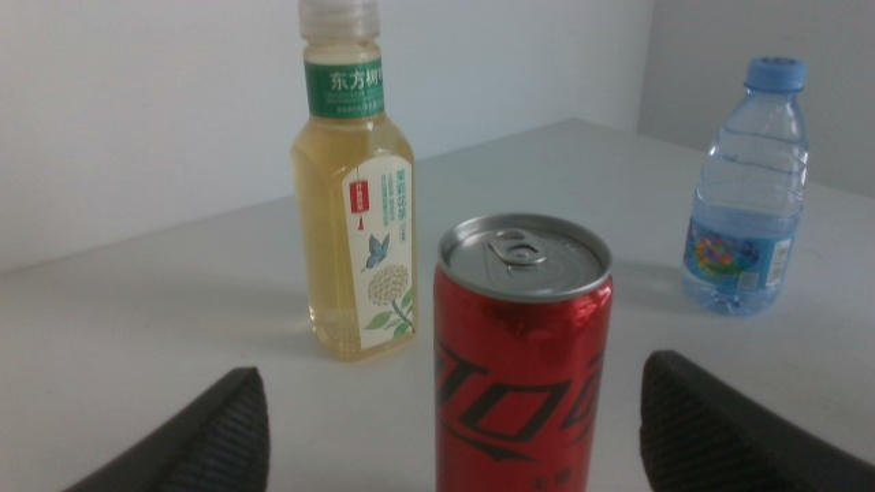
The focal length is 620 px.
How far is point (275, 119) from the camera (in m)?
0.57
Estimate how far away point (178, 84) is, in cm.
50.8
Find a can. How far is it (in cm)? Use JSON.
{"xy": [521, 358], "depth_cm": 17.2}
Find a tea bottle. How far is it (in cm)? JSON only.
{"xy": [353, 205], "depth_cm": 33.0}
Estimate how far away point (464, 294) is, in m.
0.17
